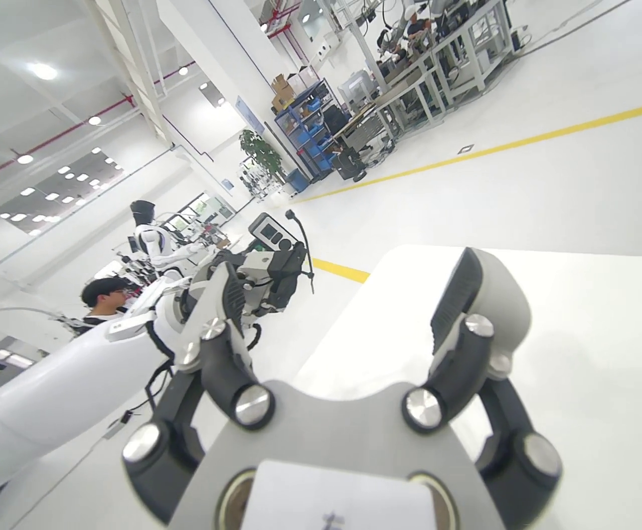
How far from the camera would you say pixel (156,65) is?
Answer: 4.93 metres.
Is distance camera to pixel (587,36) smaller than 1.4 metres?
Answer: No.
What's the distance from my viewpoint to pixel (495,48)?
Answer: 3.04 metres.
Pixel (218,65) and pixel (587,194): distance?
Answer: 5.33 metres.
